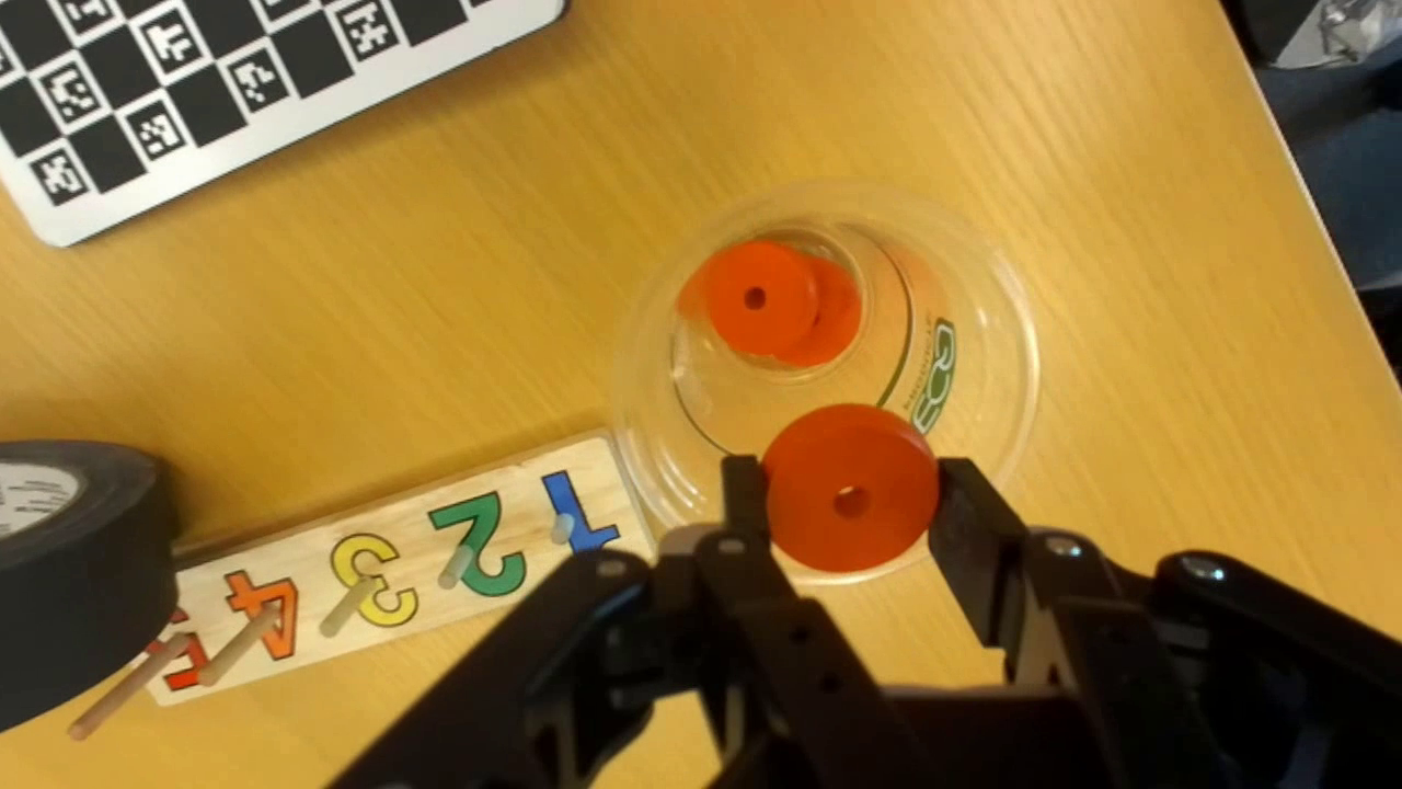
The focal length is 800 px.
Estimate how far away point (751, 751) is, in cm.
8.8
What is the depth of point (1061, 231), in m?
0.275
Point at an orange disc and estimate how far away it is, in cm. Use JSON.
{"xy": [849, 458], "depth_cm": 15.9}
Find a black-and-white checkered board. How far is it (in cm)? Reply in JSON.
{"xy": [158, 89], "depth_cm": 25.4}
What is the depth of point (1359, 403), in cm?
29.4
